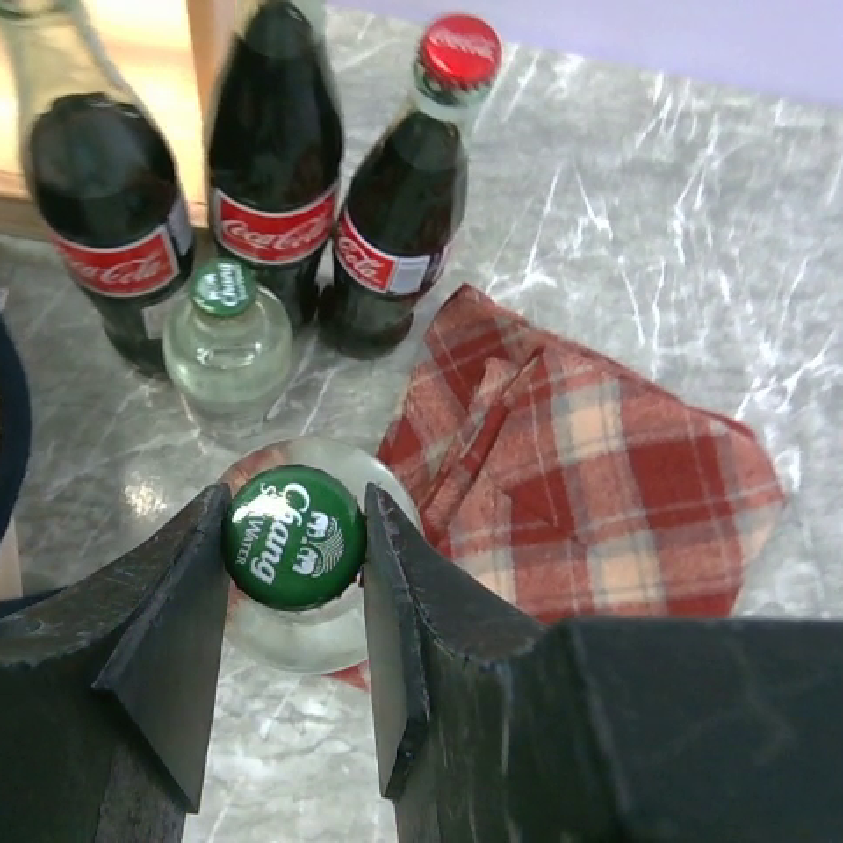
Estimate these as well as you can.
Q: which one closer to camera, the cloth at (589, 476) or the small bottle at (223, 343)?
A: small bottle
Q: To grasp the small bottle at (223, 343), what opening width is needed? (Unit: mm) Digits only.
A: 67
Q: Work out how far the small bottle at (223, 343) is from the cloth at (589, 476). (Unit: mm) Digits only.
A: 241
